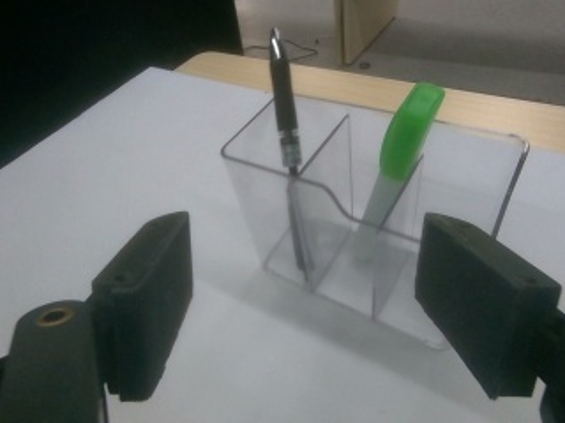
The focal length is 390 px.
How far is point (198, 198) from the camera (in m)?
0.324
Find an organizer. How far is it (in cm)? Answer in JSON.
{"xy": [461, 180], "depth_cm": 18.8}
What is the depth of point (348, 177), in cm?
21.5
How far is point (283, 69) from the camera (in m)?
0.208
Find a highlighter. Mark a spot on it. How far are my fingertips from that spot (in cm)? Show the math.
Where the fingertips would meet: pixel (299, 234), depth ≈ 11.2 cm
Highlighter: pixel (412, 120), depth ≈ 16.0 cm
Forward = object depth - fingertip depth = 16.0 - 11.2 = 4.8 cm
Right of the fingertips ≈ 5.1 cm
Down from the fingertips ≈ -4.4 cm
Straight-line distance = √(forward² + right² + down²) = √(4.8² + 5.1² + (-4.4)²) = 8.3 cm
